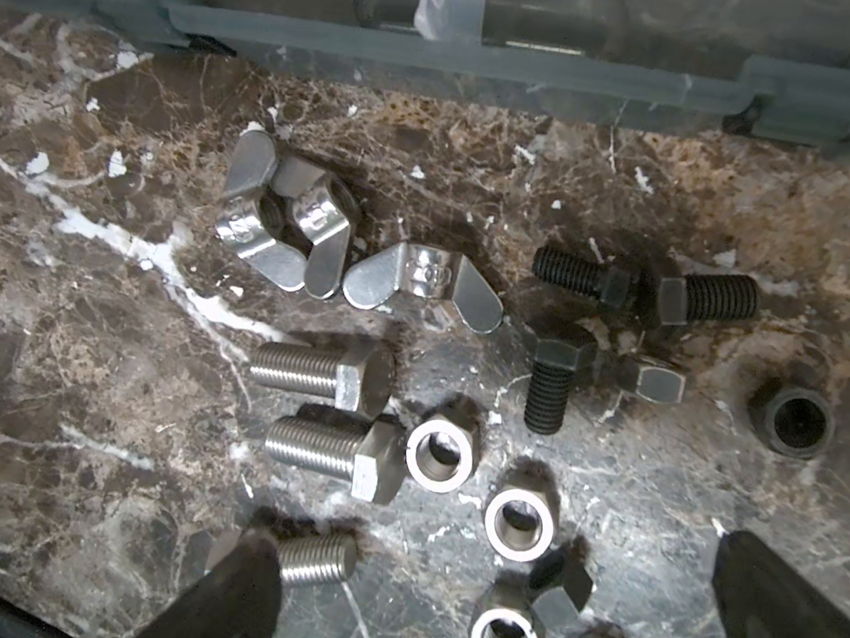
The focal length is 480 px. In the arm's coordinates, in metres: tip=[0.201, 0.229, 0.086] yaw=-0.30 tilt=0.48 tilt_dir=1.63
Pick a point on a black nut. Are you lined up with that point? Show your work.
Black nut: at (559, 580)
Where the gripper would land: (539, 437)
Offset right in the image ≈ 0.008 m
Offset up in the image ≈ -0.037 m
Image right, in the arm's axes = (cos(yaw), sin(yaw)) = (cos(-0.30), sin(-0.30)) = (0.955, -0.296)
Image up, in the arm's axes = (-sin(yaw), cos(yaw)) = (0.296, 0.955)
Move = offset right × image right + offset up × image up = 0.008 × (0.955, -0.296) + (-0.037) × (0.296, 0.955) = (-0.003, -0.038) m
New position = tip + move = (0.201, 0.229) + (-0.003, -0.038) = (0.198, 0.191) m
Length of the move = √((-0.003)² + (-0.038)²) = 0.038 m
Lined up (within 0.02 m)? 0.038 ≥ 0.02, so no
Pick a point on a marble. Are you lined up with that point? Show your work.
Marble: at (41, 316)
Where the gripper would land: (539, 437)
Offset right in the image ≈ -0.213 m
Offset up in the image ≈ 0.036 m
Image right, in the arm's axes = (cos(yaw), sin(yaw)) = (cos(-0.30), sin(-0.30)) = (0.955, -0.296)
Image up, in the arm's axes = (-sin(yaw), cos(yaw)) = (0.296, 0.955)
Move = offset right × image right + offset up × image up = -0.213 × (0.955, -0.296) + 0.036 × (0.296, 0.955) = (-0.193, 0.097) m
New position = tip + move = (0.201, 0.229) + (-0.193, 0.097) = (0.008, 0.326) m
Length of the move = √((-0.193)² + 0.097²) = 0.216 m
Lined up (within 0.02 m)? 0.216 ≥ 0.02, so no
